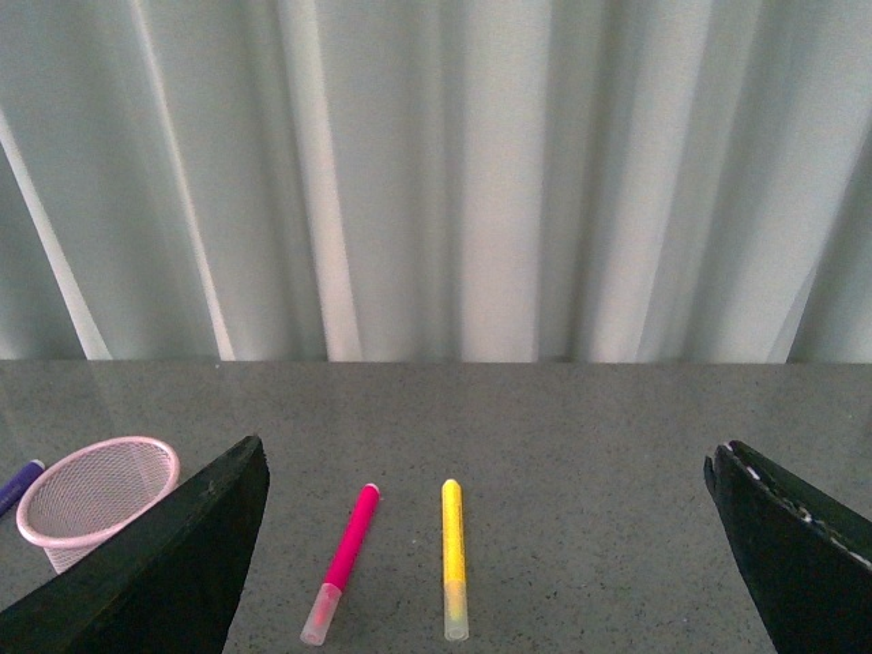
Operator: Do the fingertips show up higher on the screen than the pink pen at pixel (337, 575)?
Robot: yes
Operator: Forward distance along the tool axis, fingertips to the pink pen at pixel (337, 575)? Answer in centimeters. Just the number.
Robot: 17.1
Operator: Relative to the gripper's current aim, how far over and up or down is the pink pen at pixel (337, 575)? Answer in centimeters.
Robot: 7.9 left, then 27.3 down
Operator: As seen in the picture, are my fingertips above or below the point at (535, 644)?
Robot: above
